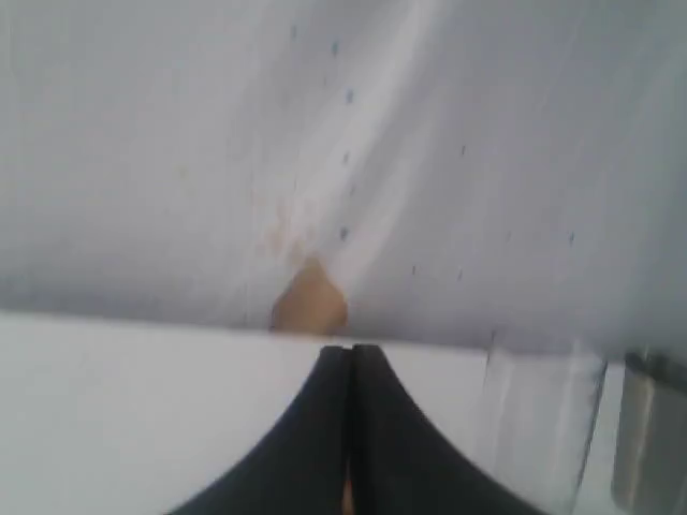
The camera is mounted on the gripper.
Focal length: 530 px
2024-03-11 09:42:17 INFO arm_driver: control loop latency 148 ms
Q: How long would a straight line from the point at (581, 252) to the spot located at (537, 424) be?
A: Around 466 mm
Q: How far is the point at (148, 422) from me, looking through this camera?
A: Around 526 mm
Q: Can you tell how far the spot located at (537, 424) is from the camera?
A: Around 381 mm
Q: What's the depth to the point at (323, 480)?
A: Around 66 mm
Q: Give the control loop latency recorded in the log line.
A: 148 ms
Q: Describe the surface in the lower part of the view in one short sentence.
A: It is a plain white, flat surface.
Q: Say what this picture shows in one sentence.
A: A blurry view past a black gripper shows a white surface with a brown pointed object near its far edge, a clear container and a metallic-looking cylinder at the right, and a pale, dark-speckled backdrop behind.
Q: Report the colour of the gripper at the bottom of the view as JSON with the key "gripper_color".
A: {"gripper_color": "black"}
